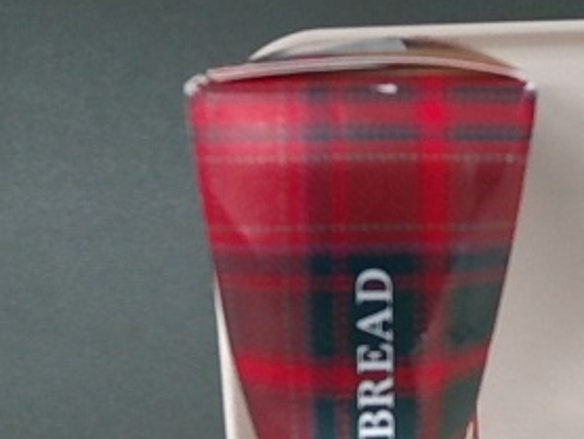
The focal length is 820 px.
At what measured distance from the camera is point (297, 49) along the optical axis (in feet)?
0.804

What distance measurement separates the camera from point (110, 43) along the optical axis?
25.4cm

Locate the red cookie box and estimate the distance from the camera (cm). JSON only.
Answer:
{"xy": [360, 322], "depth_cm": 9.7}

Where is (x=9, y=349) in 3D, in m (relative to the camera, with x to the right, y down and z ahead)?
(-0.084, 0.040, 0.264)

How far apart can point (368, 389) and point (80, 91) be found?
182 mm

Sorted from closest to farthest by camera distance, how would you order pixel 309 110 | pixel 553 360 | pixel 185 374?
pixel 309 110, pixel 553 360, pixel 185 374

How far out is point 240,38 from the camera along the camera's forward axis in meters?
0.247

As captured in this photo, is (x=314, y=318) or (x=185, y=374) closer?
(x=314, y=318)

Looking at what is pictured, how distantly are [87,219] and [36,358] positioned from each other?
0.046 m

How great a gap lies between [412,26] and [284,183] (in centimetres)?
15.5

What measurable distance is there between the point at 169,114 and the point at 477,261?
167mm

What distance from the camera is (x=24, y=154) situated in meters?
0.260

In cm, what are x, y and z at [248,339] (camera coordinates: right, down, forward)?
(-0.5, 1.5, 10.4)

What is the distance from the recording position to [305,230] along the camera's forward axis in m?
0.097

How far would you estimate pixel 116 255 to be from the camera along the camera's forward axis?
10.12 inches

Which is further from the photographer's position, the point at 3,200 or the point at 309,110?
the point at 3,200

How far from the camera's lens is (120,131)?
255mm

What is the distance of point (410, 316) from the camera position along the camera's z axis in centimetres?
9.7
